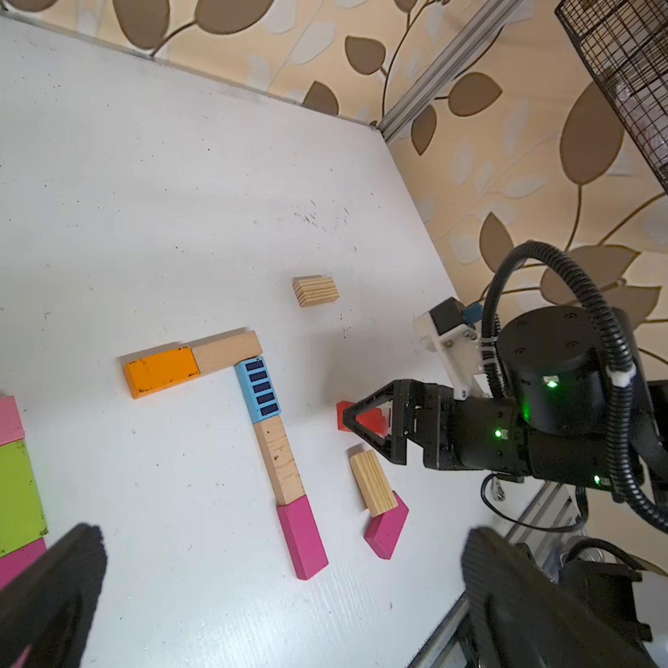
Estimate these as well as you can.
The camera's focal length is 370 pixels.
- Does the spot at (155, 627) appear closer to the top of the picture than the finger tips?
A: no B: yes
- A
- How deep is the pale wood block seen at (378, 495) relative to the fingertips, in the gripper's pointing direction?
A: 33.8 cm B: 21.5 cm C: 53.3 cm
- B
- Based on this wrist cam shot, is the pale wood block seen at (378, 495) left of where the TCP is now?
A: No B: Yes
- A
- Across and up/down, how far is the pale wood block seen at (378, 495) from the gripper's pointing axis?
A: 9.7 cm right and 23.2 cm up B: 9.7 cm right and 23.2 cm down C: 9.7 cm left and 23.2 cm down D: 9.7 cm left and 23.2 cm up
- B
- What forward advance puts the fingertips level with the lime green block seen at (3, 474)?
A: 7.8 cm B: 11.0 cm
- B
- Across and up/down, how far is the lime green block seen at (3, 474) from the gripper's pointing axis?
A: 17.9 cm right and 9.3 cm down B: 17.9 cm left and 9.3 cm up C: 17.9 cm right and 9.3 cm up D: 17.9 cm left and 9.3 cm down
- D
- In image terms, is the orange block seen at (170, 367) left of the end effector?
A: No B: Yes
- B
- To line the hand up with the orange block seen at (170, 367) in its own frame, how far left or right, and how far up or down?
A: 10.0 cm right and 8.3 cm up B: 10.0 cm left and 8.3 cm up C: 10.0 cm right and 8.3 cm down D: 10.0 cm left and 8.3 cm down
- D
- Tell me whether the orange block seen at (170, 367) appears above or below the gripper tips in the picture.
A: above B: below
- A
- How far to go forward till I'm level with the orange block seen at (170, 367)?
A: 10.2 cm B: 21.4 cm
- B
